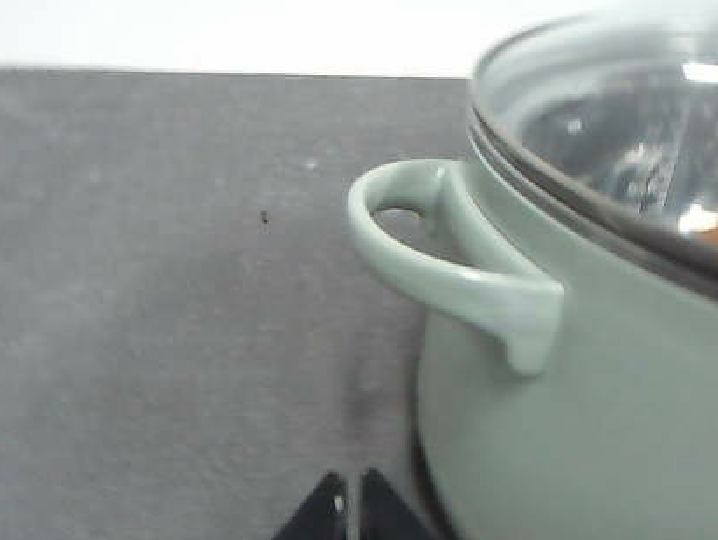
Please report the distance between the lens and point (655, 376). Approx. 16.0 cm
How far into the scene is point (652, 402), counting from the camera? Approx. 16.2 cm
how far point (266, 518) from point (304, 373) Approx. 8.4 cm
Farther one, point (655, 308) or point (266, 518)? Point (266, 518)
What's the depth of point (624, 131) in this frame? Approx. 30.9 cm
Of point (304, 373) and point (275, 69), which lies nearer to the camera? Point (304, 373)
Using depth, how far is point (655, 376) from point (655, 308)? Approx. 1.5 cm
